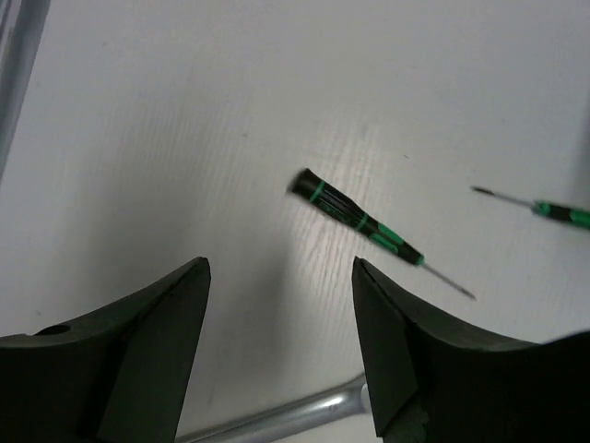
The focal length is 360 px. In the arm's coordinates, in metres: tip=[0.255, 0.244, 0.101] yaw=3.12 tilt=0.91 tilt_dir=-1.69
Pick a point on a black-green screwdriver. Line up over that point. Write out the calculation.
Black-green screwdriver: pixel (308, 185)
Going straight down, the gripper lands at: (268, 255)
Gap right in the image ≈ 0.024 m
Gap up in the image ≈ 0.045 m
Image right, in the arm's axes = (cos(yaw), sin(yaw)) = (cos(3.12), sin(3.12)) = (-1.000, 0.022)
Image up, in the arm's axes = (-sin(yaw), cos(yaw)) = (-0.022, -1.000)
Move = gap right * image right + gap up * image up = 0.024 * (-1.000, 0.022) + 0.045 * (-0.022, -1.000) = (-0.025, -0.044) m
Target = tip + move = (0.255, 0.244) + (-0.025, -0.044) = (0.230, 0.200) m
Length of the move = sqrt((-0.025)^2 + (-0.044)^2) = 0.051 m
Lined up to begin with (within 0.02 m)? 0.051 >= 0.02, so no
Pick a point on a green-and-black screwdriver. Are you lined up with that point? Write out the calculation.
Green-and-black screwdriver: pixel (570, 216)
Going straight down, the gripper lands at: (268, 255)
Gap right in the image ≈ 0.209 m
Gap up in the image ≈ 0.029 m
Image right, in the arm's axes = (cos(yaw), sin(yaw)) = (cos(3.12), sin(3.12)) = (-1.000, 0.022)
Image up, in the arm's axes = (-sin(yaw), cos(yaw)) = (-0.022, -1.000)
Move = gap right * image right + gap up * image up = 0.209 * (-1.000, 0.022) + 0.029 * (-0.022, -1.000) = (-0.210, -0.024) m
Target = tip + move = (0.255, 0.244) + (-0.210, -0.024) = (0.045, 0.220) m
Length of the move = sqrt((-0.210)^2 + (-0.024)^2) = 0.211 m
Lined up (within 0.02 m)? 0.211 >= 0.02, so no
